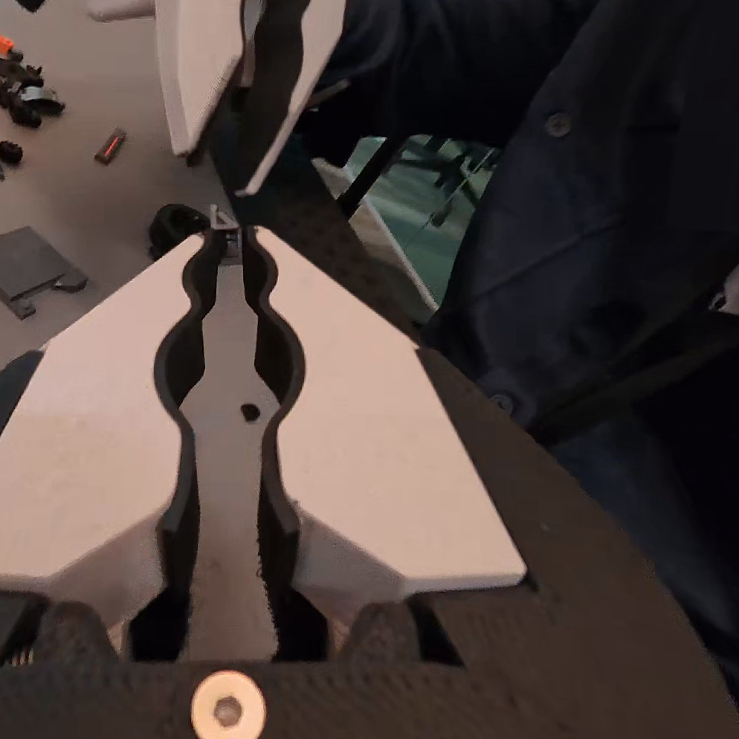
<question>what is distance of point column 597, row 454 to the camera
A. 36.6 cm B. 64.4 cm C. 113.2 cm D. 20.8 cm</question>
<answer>A</answer>
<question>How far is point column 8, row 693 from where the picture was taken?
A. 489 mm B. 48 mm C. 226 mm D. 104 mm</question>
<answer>B</answer>
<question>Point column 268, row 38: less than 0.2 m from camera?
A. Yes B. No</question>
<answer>A</answer>
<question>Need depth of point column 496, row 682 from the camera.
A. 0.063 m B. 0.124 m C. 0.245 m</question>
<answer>A</answer>
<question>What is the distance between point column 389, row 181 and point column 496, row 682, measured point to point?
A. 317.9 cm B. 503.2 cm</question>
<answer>A</answer>
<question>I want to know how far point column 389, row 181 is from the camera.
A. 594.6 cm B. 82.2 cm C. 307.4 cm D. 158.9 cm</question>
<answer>C</answer>
